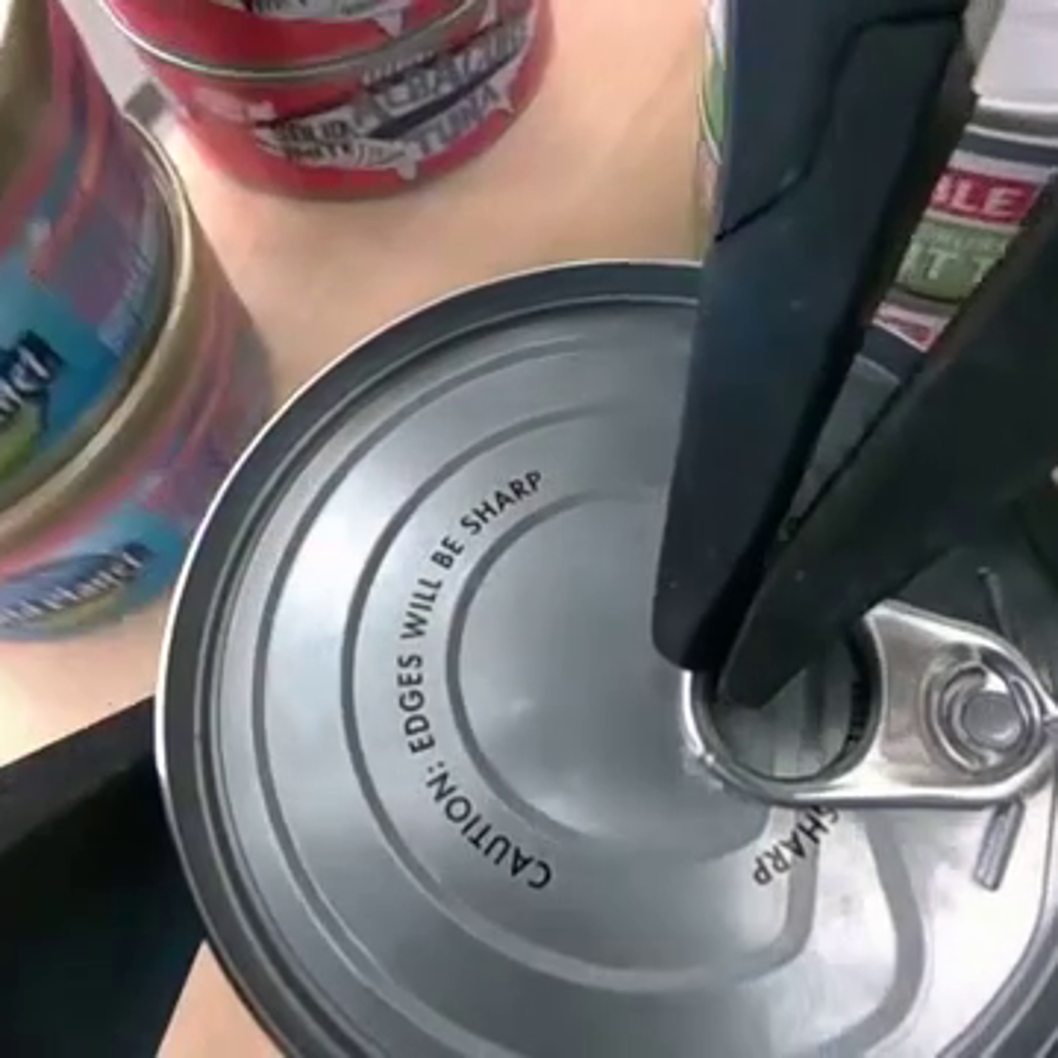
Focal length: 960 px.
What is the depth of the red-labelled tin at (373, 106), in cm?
18.4
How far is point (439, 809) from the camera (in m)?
0.078
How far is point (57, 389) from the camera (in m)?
0.117
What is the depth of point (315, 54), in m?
0.154
